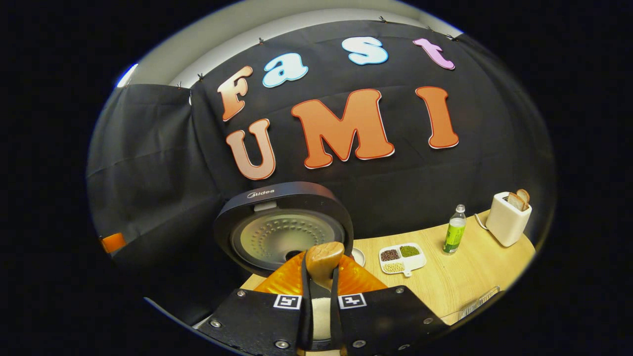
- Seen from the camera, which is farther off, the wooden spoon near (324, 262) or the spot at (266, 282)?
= wooden spoon near (324, 262)
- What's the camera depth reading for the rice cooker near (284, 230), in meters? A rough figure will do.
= 0.23
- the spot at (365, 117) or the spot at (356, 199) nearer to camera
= spot at (365, 117)
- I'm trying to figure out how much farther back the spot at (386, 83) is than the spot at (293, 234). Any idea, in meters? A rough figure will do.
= 0.23
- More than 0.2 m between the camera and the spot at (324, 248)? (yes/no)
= no
